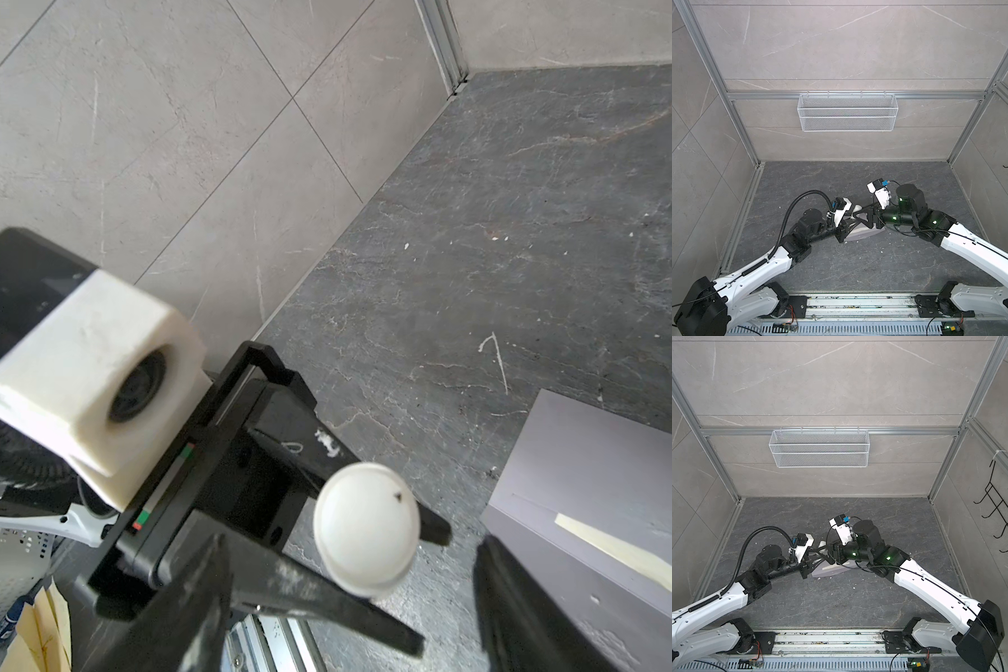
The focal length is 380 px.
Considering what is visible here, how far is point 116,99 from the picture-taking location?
51.2 centimetres

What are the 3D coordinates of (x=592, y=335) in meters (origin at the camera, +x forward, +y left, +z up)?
(0.338, -0.240, 0.000)

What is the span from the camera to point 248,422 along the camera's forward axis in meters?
0.148

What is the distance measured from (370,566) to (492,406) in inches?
12.73

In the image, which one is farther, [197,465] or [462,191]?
[462,191]

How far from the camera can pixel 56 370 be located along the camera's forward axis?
0.082 meters

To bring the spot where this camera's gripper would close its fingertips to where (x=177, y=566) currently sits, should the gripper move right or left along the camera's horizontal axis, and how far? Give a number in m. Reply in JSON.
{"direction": "left", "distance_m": 0.053}

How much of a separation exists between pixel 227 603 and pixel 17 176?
0.609 meters

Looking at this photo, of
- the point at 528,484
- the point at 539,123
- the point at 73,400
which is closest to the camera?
the point at 73,400

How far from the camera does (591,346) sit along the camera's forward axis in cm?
33.4

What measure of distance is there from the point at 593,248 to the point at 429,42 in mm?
520

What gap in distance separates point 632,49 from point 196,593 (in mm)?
692

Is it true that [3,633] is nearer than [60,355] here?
No

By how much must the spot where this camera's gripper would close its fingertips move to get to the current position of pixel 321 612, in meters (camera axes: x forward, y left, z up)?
(0.018, 0.007, -0.026)

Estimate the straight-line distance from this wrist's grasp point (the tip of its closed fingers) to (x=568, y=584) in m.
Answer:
0.271

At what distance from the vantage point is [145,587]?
13.6 cm

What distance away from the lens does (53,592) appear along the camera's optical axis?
62.9cm

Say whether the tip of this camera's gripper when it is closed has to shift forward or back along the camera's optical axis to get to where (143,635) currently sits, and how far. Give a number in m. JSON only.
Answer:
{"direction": "back", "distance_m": 0.030}

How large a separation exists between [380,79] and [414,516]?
74.9 centimetres

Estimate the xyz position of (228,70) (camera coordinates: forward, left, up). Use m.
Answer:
(0.556, 0.155, 0.362)

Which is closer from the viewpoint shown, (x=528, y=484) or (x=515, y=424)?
(x=528, y=484)

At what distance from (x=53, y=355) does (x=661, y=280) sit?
0.432 metres

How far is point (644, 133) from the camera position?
402 millimetres

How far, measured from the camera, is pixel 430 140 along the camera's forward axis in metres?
0.638

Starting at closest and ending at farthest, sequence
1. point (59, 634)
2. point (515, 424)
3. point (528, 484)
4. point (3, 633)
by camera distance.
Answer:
point (528, 484), point (515, 424), point (59, 634), point (3, 633)

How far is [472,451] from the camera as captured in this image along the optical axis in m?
0.355

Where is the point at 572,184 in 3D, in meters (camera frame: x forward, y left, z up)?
(0.427, -0.278, 0.165)
